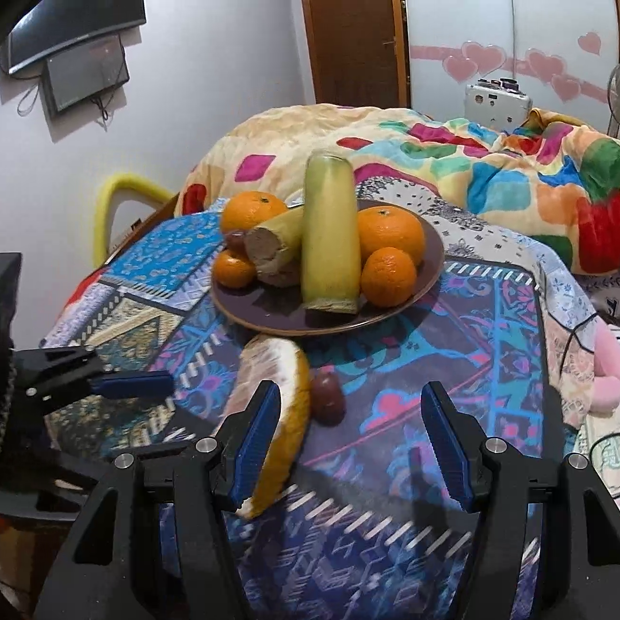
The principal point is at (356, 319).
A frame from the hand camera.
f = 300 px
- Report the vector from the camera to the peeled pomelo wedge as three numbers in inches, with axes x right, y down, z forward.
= -1.3, 1.2, 6.0
